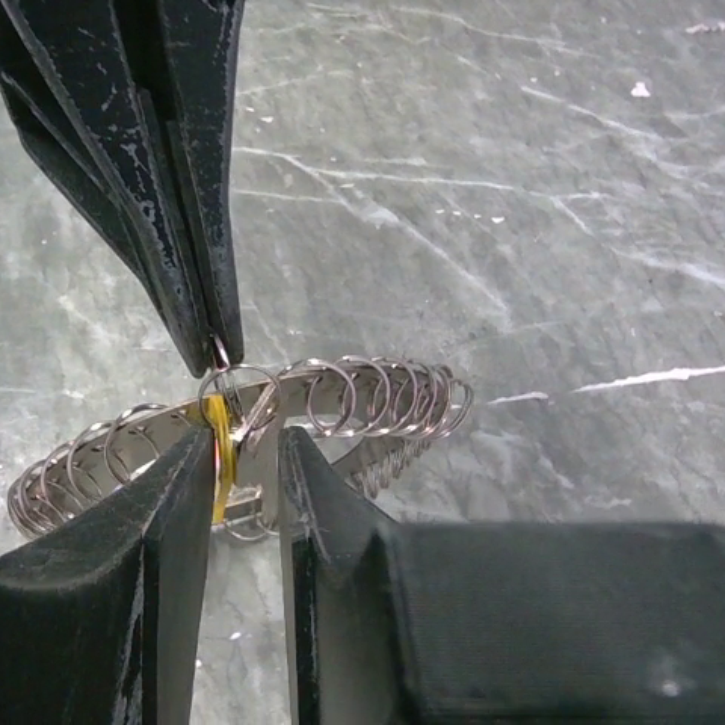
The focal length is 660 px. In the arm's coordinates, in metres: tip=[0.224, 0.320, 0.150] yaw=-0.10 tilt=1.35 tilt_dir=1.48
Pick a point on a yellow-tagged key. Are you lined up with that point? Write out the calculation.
Yellow-tagged key: pixel (218, 411)
Where the gripper would land if it went straight down: (246, 441)
Gap right in the image ≈ -0.006 m
Gap up in the image ≈ 0.005 m
Image right, in the arm's axes = (cos(yaw), sin(yaw)) = (cos(-0.10), sin(-0.10)) = (0.995, -0.100)
Image up, in the arm's axes = (-sin(yaw), cos(yaw)) = (0.100, 0.995)
Move = gap right × image right + gap up × image up = -0.006 × (0.995, -0.100) + 0.005 × (0.100, 0.995) = (-0.005, 0.006) m
Goal = tip + move = (0.224, 0.320) + (-0.005, 0.006) = (0.219, 0.326) m
Length of the move = √((-0.005)² + 0.006²) = 0.008 m
Lined up (within 0.02 m)? 0.008 < 0.02, so yes
